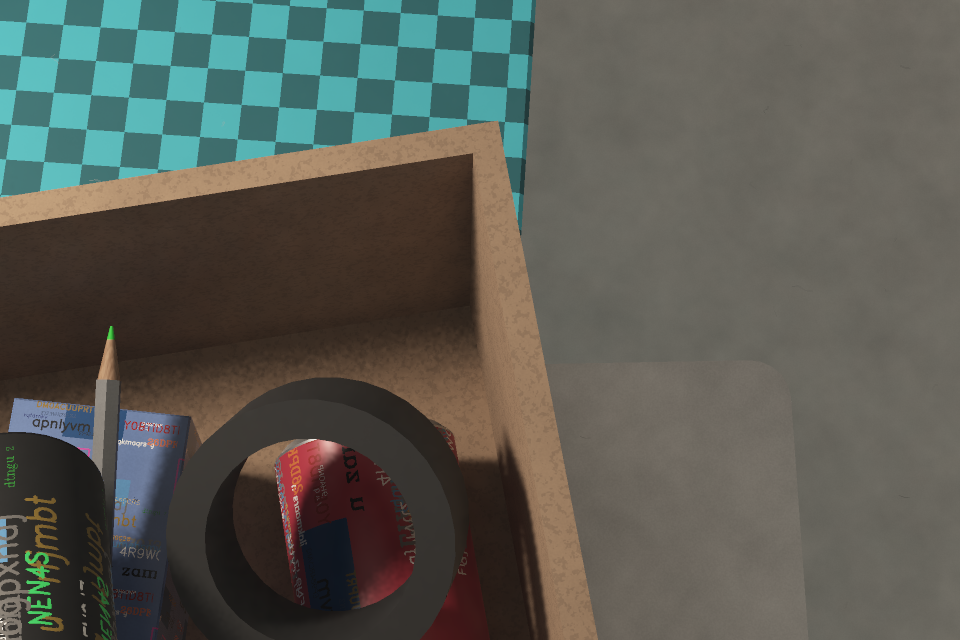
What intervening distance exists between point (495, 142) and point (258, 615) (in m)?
0.193

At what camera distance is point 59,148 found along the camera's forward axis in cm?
98.3

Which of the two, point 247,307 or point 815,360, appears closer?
point 247,307

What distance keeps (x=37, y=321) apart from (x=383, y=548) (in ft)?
0.558

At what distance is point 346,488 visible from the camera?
85.5cm

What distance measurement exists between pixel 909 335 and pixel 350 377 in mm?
753

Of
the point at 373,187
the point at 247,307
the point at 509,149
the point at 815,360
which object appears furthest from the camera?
the point at 815,360

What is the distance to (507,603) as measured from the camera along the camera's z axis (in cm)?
91.4

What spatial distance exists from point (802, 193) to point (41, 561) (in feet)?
3.277

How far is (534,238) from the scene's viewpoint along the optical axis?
162.3cm

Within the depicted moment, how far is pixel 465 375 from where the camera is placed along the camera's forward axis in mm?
946

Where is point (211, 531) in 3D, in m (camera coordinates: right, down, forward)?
(-0.097, 0.077, 0.796)

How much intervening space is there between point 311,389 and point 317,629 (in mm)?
90

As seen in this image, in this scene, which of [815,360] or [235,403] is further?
[815,360]

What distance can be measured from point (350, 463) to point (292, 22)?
244mm

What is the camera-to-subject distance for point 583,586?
2.452 ft

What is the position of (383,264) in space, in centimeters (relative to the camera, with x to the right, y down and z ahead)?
(-3.9, -2.3, 89.1)

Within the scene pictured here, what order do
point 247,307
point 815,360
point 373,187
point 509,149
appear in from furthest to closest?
1. point 815,360
2. point 509,149
3. point 247,307
4. point 373,187

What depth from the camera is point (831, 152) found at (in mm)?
1649

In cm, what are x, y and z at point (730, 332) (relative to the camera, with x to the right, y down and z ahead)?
(18.2, 0.9, 160.1)

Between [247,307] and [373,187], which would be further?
[247,307]

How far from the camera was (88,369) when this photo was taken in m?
0.945

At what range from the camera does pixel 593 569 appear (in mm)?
922
